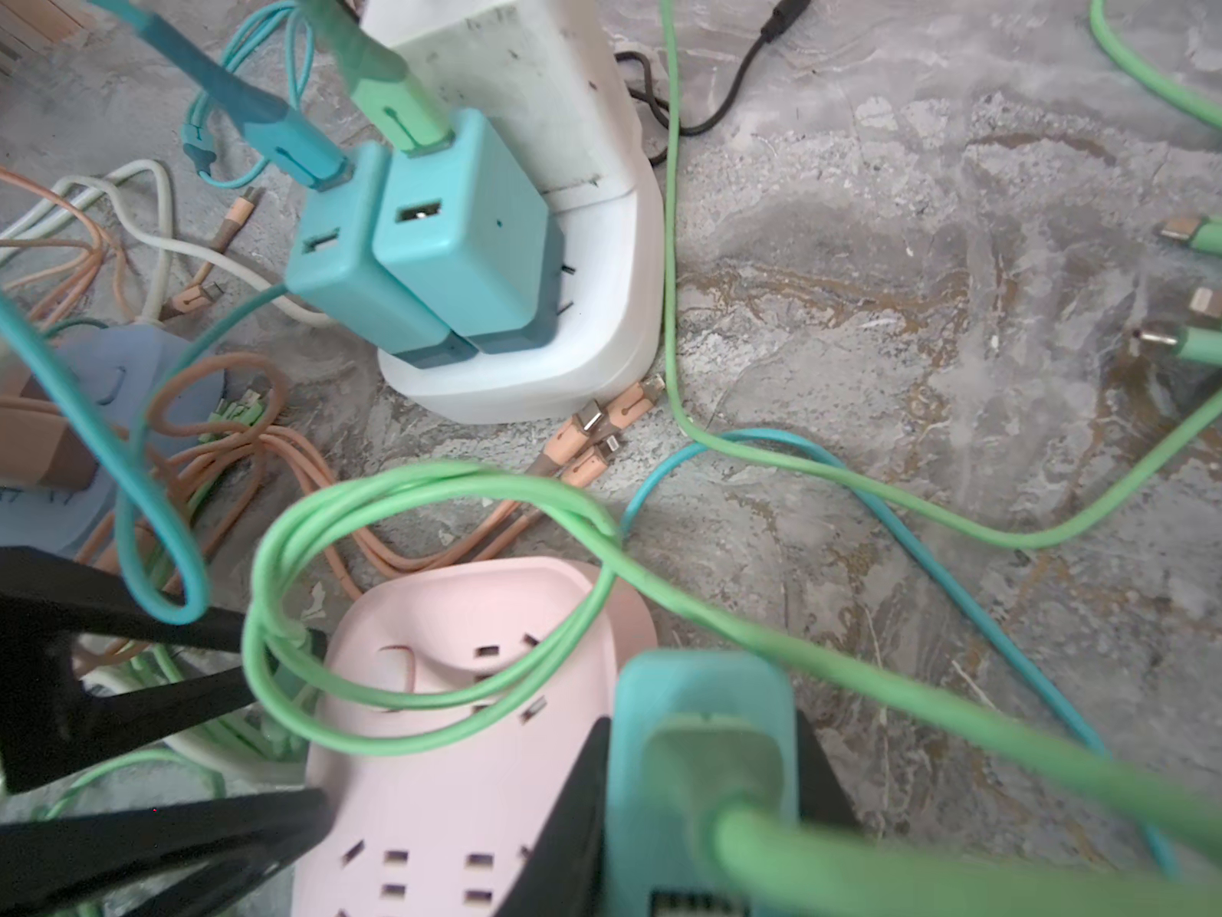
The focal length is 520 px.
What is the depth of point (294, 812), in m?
0.124
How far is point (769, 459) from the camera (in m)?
0.154
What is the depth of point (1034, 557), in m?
0.128
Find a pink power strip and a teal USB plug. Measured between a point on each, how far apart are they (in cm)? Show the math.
Pink power strip: at (438, 816), depth ≈ 12.3 cm
Teal USB plug: at (469, 238), depth ≈ 11.7 cm
Offset across the image ≈ 12.7 cm
Depth offset = 12.3 - 11.7 = 0.6 cm
Straight-line distance = sqrt(offset across the image^2 + depth offset^2) = sqrt(12.7^2 + 0.6^2) = 12.7 cm
